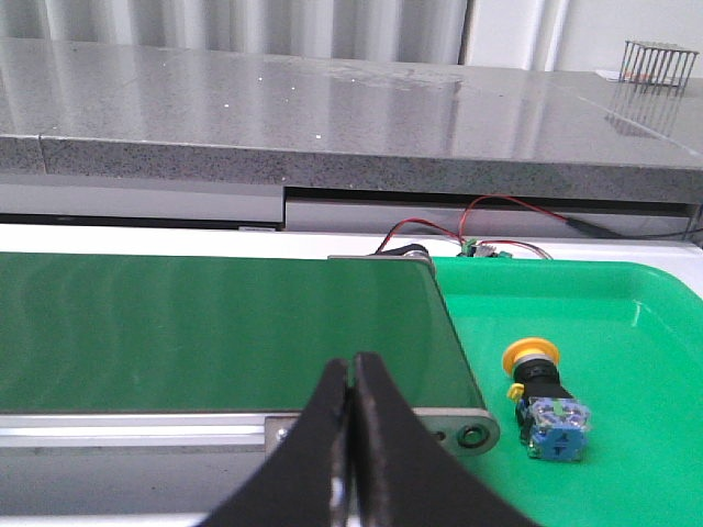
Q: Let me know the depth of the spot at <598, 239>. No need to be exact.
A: It's roughly 60 cm from the lens.
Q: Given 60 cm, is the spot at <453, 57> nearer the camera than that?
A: no
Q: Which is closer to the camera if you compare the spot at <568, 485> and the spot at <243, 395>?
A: It's the spot at <243, 395>.
